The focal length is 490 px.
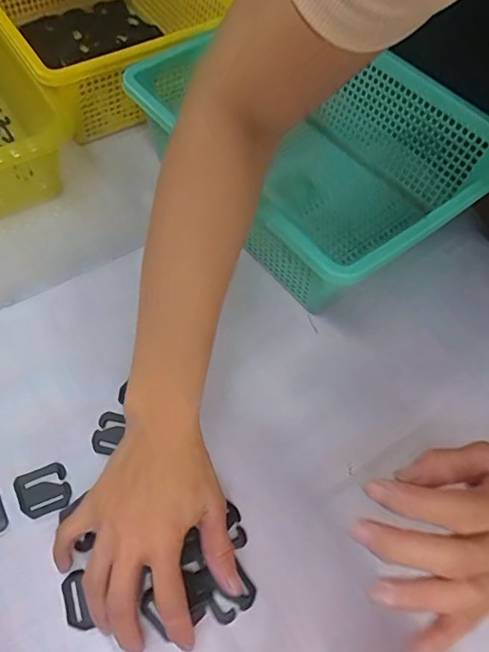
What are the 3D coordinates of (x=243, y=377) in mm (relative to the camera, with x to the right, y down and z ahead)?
(-2, 45, 423)

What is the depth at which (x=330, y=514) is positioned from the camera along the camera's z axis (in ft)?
1.215

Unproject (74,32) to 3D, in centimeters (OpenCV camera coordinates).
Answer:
(-22.9, -39.0, 66.4)

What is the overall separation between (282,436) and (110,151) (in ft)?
1.215

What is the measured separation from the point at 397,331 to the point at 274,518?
212 millimetres

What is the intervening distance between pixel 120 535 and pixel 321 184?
1.337ft

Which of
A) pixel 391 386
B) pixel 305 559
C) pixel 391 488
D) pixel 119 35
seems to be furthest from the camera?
pixel 119 35

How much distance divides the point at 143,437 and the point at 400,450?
0.698 feet

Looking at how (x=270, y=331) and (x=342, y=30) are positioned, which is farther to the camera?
(x=270, y=331)

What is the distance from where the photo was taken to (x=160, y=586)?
0.939ft

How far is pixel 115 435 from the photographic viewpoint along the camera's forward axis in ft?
1.254

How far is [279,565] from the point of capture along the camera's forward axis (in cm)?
34.7

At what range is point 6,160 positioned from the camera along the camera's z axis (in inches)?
16.67

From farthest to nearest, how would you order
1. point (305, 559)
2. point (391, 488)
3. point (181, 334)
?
point (305, 559) > point (181, 334) > point (391, 488)

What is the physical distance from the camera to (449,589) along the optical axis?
219mm

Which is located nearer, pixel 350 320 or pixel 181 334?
pixel 181 334

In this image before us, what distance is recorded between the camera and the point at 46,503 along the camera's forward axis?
0.352 m

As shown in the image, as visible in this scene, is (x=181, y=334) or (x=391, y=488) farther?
(x=181, y=334)

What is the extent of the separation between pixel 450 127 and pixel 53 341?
41.9cm

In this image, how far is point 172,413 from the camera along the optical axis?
0.314 meters

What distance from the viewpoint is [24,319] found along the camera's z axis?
436 mm

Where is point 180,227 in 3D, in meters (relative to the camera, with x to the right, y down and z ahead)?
(-0.040, -0.059, 0.304)

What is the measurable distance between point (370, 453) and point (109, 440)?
0.210 meters
